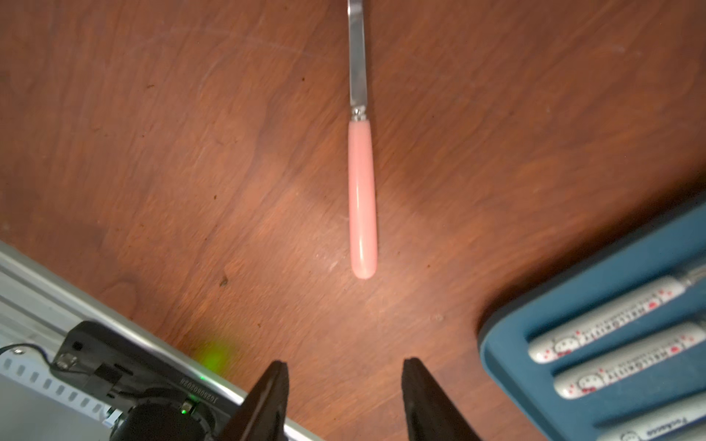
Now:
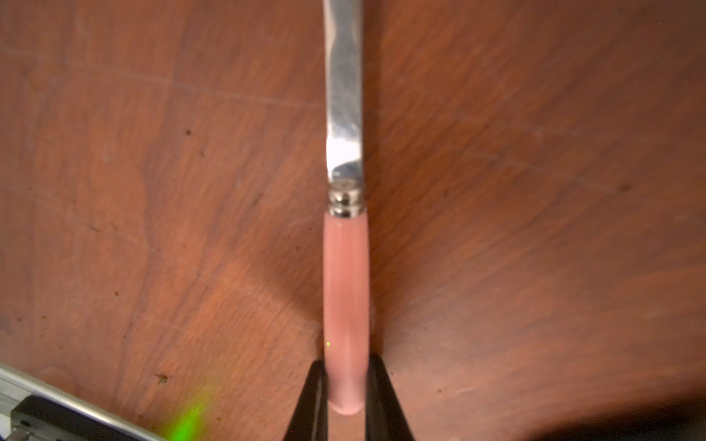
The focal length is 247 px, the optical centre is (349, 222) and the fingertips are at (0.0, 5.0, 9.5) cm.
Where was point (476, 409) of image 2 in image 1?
[452, 281]
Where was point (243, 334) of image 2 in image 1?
[301, 227]
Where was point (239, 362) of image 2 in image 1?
[292, 256]
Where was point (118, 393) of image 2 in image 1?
[176, 306]
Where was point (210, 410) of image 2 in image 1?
[254, 315]
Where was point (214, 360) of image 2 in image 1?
[272, 256]
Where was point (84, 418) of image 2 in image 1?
[130, 343]
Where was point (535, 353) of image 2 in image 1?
[482, 225]
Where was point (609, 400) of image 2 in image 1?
[526, 259]
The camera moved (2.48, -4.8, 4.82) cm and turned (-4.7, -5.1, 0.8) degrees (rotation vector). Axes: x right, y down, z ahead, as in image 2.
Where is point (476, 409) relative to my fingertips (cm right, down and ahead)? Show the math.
Match in image 1: (452, 281)
Lens distortion: small
Corrected for the turn = (452, 281) rotated by (4.7, 5.1, -0.8) degrees = (478, 260)
Shift in y = 260 − 409 = -149 px
Pixels from centre = 260 − 222 = 38 px
Depth = (focal length × move down − pixels from centre × move ahead) / shift = (247 × (-4.8) − 38 × 4.82) / (-149) = (-1185.6 − 183.16) / (-149) = -1368.76 / (-149) = 9.2 cm
Right of the camera ≈ 4.7 cm
Down from the camera ≈ 6.5 cm
Offset = (right, down, depth) − fingertips = (4.7, 6.5, 9.2) − (0.0, 5.0, 9.5) = (4.7, 1.5, -0.3) cm
Would closing now pinch that exact spot? maybe
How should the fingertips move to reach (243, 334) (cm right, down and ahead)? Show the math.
Match in image 1: (301, 227)
Lens distortion: small
Corrected for the turn = (301, 227) rotated by (4.7, 5.1, -0.8) degrees = (323, 207)
Shift in y = 207 − 334 = -127 px
Pixels from centre = 207 − 222 = -15 px
Depth = (focal length × move down − pixels from centre × move ahead) / shift = (247 × (-4.8) − (-15) × 4.82) / (-127) = (-1185.6 − (-72.3)) / (-127) = -1113.3 / (-127) = 8.8 cm
Right of the camera ≈ -3.8 cm
Down from the camera ≈ 3.8 cm
Offset = (right, down, depth) − fingertips = (-3.8, 3.8, 8.8) − (0.0, 5.0, 9.5) = (-3.8, -1.2, -0.7) cm
Would closing now pinch that exact spot? maybe
